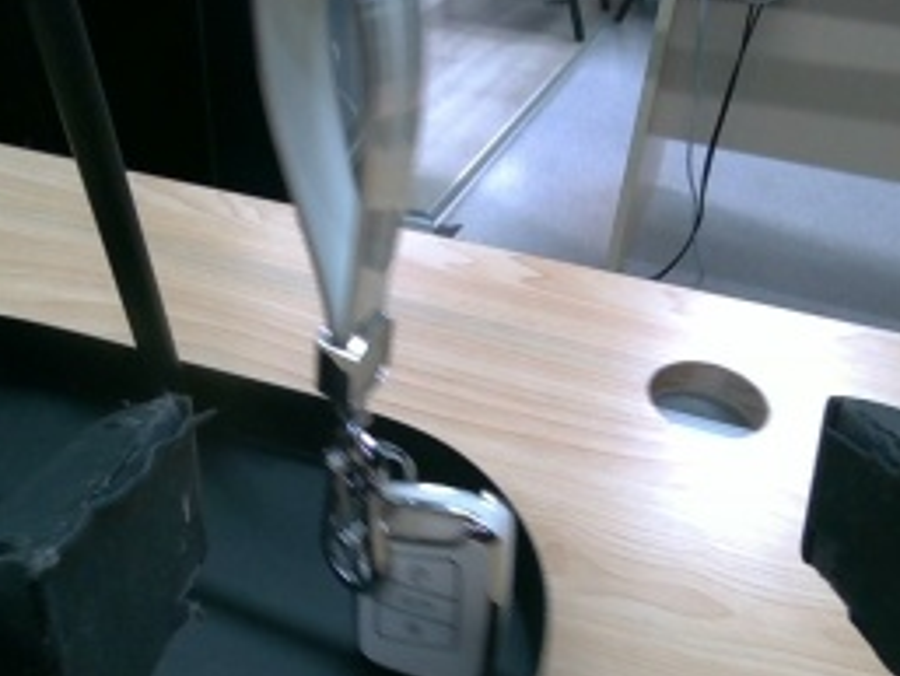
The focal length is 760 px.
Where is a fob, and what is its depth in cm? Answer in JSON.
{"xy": [435, 600], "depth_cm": 18.3}
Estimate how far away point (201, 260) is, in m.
0.387
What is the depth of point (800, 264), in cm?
170.3
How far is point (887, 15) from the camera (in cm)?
110.4
